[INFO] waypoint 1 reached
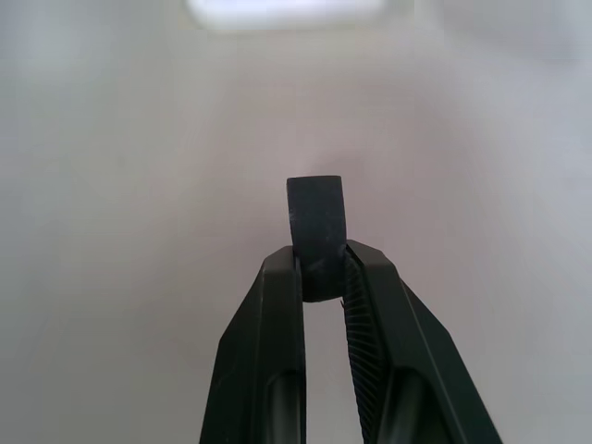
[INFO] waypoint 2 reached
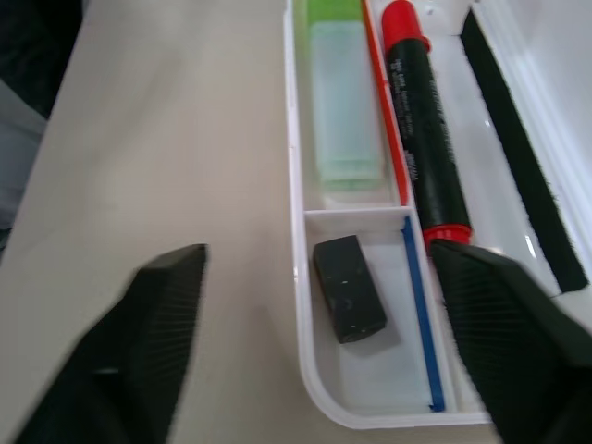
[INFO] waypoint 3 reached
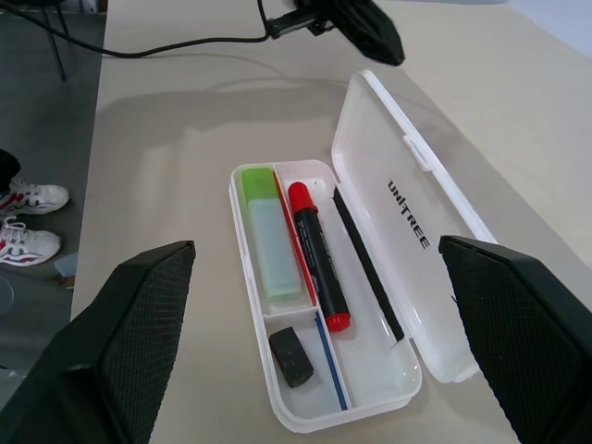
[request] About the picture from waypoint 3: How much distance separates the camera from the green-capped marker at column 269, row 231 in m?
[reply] 0.274 m
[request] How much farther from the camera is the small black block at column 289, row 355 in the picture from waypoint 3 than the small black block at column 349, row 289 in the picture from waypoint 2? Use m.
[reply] 0.096 m
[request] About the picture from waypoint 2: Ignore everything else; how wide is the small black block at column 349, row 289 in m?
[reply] 0.017 m
